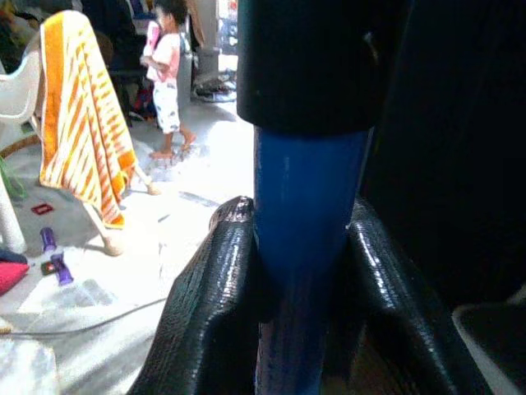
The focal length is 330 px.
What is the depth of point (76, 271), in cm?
119.2
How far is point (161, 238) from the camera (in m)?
1.39
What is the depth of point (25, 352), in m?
0.92
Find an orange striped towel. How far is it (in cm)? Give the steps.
Pixel: (78, 139)
Edges: (89, 21), (89, 203)
Size in the image = 203 − 21 = 182 px
Physical size ≈ 66.4 cm
Depth = focal length × physical size / size in the image = 330 × 66.4 / 182 = 120.4 cm
